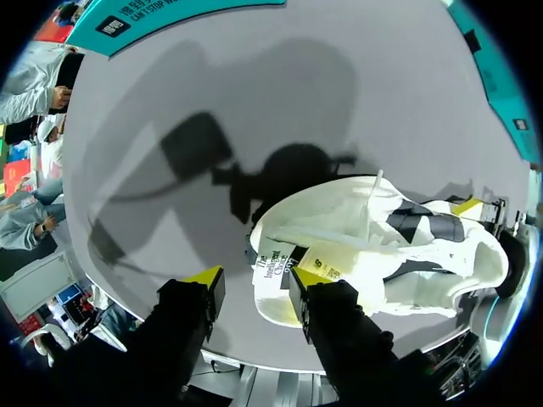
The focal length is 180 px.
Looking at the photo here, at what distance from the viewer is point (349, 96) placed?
0.142 meters

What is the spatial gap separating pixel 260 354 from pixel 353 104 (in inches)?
16.37

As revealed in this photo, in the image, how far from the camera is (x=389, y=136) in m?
0.144

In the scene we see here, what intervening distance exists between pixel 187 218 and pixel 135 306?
33.9 centimetres

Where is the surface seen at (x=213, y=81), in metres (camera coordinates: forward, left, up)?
(0.160, 0.058, 0.134)

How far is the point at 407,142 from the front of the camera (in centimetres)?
14.0

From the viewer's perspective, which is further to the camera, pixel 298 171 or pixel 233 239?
pixel 233 239

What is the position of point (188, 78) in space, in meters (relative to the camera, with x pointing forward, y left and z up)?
(0.163, 0.092, 0.149)

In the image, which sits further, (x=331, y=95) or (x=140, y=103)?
(x=140, y=103)

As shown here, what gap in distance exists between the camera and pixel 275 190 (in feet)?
0.583

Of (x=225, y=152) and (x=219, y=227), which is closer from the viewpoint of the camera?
(x=225, y=152)

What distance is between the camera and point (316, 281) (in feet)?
0.296

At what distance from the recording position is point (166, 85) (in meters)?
0.168

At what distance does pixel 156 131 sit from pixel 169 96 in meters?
0.048

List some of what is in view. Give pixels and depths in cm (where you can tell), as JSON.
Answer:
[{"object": "tongue", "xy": [273, 267]}, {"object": "insole", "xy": [416, 224], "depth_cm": 14.6}, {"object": "loose lace", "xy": [373, 189]}]

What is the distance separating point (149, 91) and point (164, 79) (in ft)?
0.094

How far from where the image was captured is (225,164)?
0.590ft

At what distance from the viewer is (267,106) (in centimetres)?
15.9
